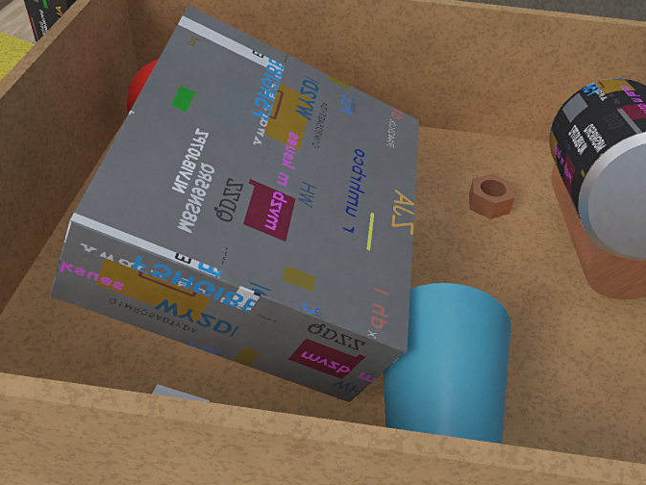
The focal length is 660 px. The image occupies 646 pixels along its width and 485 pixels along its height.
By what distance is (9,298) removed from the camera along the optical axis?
0.444 meters

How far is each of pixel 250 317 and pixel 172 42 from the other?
0.179 meters

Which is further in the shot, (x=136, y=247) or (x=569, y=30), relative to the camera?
(x=569, y=30)

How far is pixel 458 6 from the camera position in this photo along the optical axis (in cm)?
52.4

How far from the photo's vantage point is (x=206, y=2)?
0.555m

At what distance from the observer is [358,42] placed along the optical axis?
1.835 feet

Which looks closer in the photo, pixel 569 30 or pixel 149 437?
pixel 149 437

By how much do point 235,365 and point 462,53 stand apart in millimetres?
322

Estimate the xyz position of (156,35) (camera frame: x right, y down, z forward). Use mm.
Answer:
(-145, -181, 583)

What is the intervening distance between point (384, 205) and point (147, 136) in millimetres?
141

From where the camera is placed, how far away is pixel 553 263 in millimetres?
488

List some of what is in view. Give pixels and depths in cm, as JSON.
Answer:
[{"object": "nut", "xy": [492, 190], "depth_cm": 53.5}, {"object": "can", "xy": [637, 170], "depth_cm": 32.9}, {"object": "cup", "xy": [451, 365], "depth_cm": 33.5}, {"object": "box", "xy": [253, 215], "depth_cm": 34.6}]

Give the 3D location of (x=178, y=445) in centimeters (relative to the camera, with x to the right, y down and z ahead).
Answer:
(-5.9, 8.2, 27.0)

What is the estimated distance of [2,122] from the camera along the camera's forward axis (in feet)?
1.345

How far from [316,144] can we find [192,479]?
0.670 feet

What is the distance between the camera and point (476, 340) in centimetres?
34.6

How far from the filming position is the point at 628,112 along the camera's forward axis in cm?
35.3
